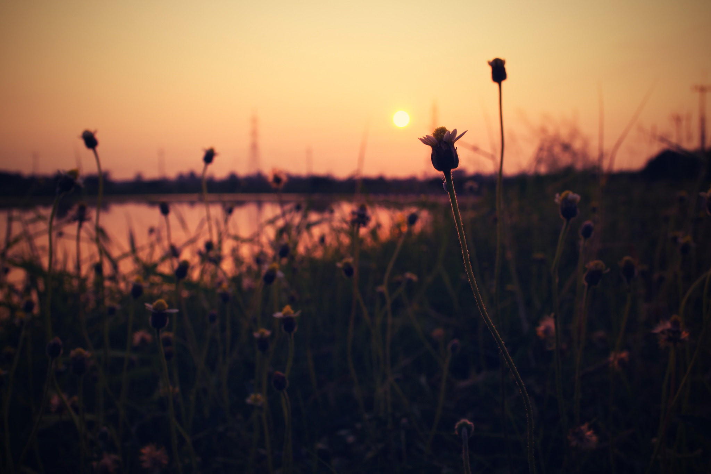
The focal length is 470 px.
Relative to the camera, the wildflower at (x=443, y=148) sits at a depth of 0.13 metres.
